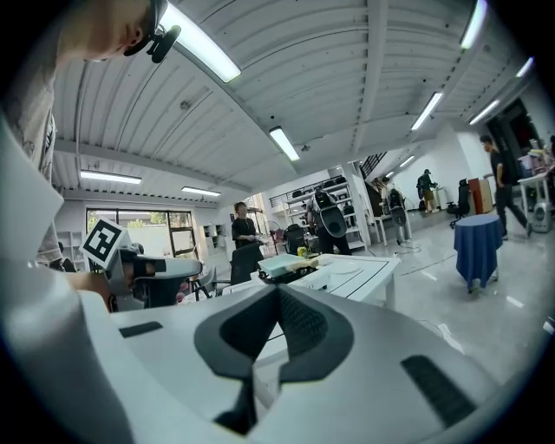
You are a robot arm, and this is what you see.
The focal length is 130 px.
Input: Please determine whether the spot at pixel x=187, y=176 is closer to the camera than the spot at pixel x=307, y=194. Write 1 for yes and 0 for no.
Output: 1
Input: From the camera's point of view, is the spot at pixel x=310, y=172 or the spot at pixel x=353, y=248 farther away?
Output: The spot at pixel x=310, y=172.
Input: I want to know how far the spot at pixel x=162, y=159 is from the camera. [m]
Output: 1.94 m.
Input: Which is farther out, the spot at pixel x=261, y=154 or the spot at pixel x=245, y=107?
Output: The spot at pixel x=261, y=154.
Input: What is the distance between the spot at pixel x=187, y=176 and the spot at pixel x=162, y=159, measured point to point (m)?
Output: 0.70 m.
